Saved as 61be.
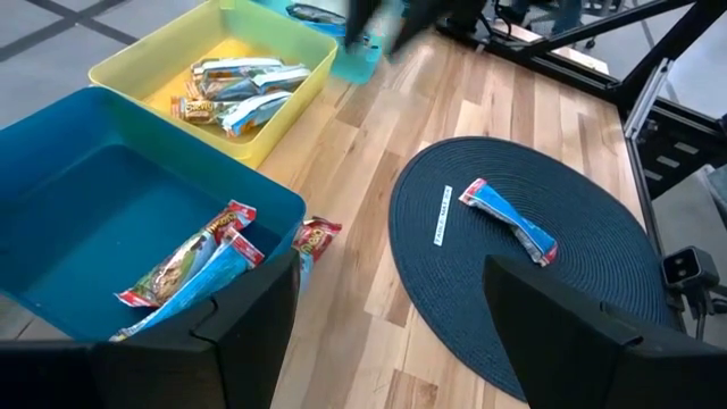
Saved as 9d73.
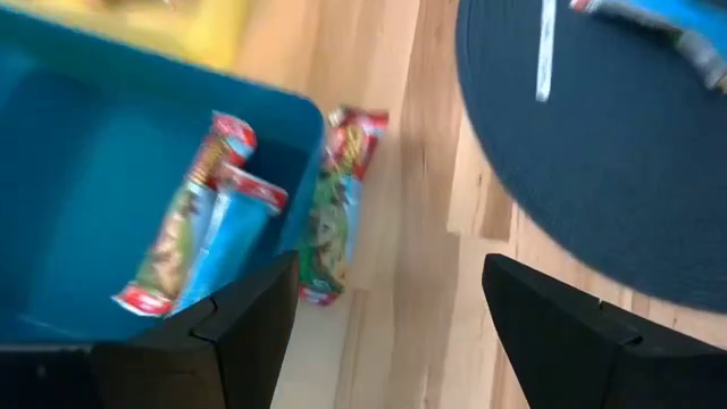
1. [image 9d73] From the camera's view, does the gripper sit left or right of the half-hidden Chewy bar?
right
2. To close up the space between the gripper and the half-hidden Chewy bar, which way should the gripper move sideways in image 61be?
right
